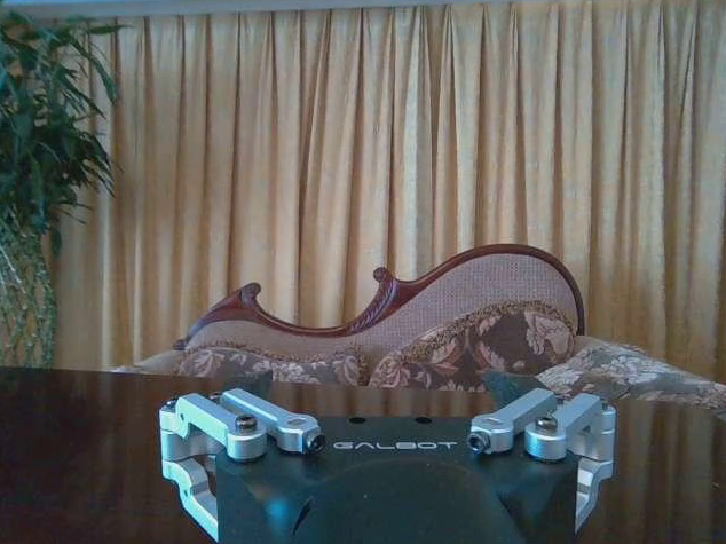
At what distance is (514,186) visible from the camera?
2.370 meters

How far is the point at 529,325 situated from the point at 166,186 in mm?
2044

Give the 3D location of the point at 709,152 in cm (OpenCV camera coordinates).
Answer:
(175.2, -60.3, 227.1)

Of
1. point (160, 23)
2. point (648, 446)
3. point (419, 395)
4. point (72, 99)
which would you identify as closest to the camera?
point (648, 446)

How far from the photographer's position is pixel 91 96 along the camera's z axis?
249.3 centimetres

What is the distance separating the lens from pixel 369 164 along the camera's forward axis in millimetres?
2420

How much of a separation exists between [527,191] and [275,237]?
137.2 centimetres

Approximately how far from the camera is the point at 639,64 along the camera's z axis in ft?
7.562

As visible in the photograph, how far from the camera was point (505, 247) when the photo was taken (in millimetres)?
1846

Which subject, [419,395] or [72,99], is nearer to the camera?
[419,395]

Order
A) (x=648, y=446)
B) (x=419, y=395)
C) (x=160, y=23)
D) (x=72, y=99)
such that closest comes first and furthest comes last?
(x=648, y=446), (x=419, y=395), (x=72, y=99), (x=160, y=23)

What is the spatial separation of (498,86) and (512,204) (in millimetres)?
627

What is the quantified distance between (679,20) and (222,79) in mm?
2394

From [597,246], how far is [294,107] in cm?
174.4

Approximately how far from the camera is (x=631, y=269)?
233.5cm

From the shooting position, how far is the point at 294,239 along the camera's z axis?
7.895 feet

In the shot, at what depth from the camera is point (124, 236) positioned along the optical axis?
254.2 cm

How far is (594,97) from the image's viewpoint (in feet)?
7.602

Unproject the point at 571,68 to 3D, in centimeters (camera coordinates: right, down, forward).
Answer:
(108.1, -105.6, 231.9)

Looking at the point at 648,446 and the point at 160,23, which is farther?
the point at 160,23

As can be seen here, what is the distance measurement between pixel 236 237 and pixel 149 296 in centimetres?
60.1

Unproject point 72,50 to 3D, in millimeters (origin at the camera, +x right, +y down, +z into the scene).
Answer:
(-1441, -1099, 2195)
